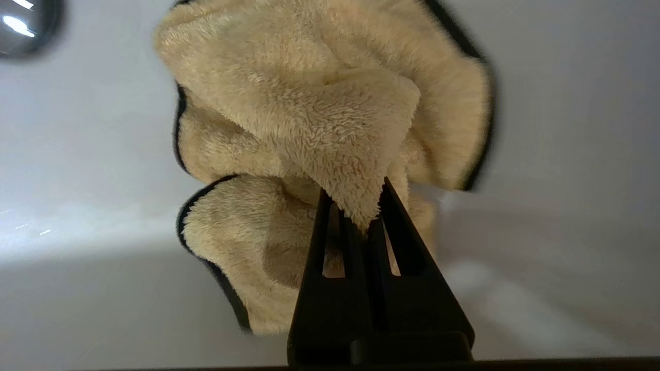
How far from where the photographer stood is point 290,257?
14.0 cm

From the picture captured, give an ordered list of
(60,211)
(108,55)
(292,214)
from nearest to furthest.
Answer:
(292,214), (108,55), (60,211)

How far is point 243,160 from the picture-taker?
144mm

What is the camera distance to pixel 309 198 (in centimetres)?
14.1

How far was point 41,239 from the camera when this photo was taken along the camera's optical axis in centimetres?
22.5

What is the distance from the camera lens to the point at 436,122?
15.2 cm

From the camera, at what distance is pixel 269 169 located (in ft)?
0.468

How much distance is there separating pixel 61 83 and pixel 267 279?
16.2 centimetres

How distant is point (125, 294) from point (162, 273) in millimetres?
33

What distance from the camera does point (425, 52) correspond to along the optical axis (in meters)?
0.142

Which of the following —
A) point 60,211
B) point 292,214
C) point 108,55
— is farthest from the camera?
point 60,211

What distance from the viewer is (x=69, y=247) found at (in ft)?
0.737

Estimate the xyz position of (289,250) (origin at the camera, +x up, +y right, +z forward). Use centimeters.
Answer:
(-2.7, -1.8, 13.9)

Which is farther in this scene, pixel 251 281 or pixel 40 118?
pixel 40 118

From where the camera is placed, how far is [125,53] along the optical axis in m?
0.177

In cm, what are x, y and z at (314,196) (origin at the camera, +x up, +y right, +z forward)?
(-0.4, -0.7, 14.0)

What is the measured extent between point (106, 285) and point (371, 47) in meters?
0.233

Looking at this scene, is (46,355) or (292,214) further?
(46,355)

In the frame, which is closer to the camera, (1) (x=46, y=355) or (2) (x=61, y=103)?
(2) (x=61, y=103)

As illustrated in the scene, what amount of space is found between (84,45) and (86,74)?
15 mm

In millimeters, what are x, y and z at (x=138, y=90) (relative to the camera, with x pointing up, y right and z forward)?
(53, -106, 182)

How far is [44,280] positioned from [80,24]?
0.178 metres

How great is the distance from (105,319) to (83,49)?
17.4 cm
